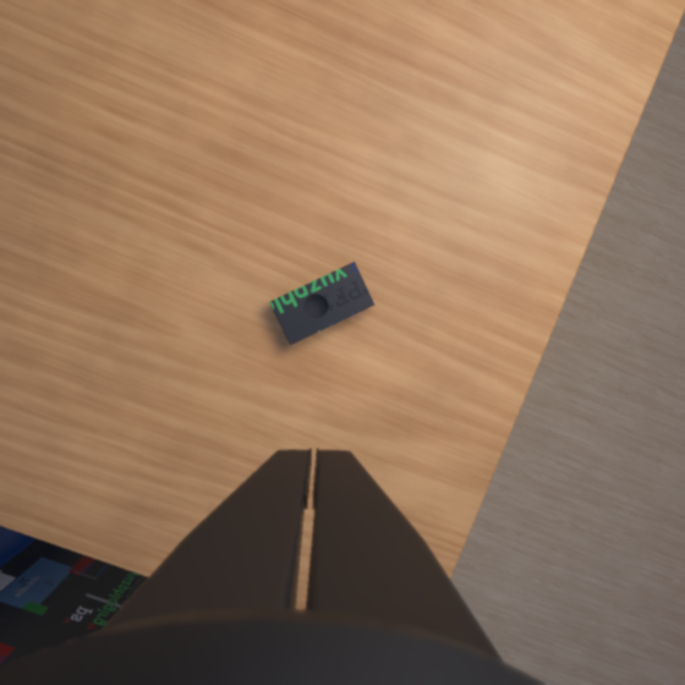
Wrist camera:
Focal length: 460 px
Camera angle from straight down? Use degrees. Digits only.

5

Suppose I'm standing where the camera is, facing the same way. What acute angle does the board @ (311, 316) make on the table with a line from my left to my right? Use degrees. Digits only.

25

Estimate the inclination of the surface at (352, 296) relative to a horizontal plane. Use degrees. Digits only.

0

